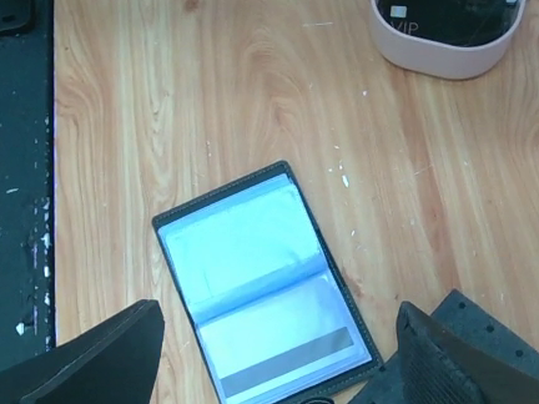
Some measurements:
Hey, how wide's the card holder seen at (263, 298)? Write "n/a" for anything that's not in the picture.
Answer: The width of the card holder seen at (263, 298) is 4.0 inches.
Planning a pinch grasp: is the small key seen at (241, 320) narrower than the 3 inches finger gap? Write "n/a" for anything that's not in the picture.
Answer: n/a
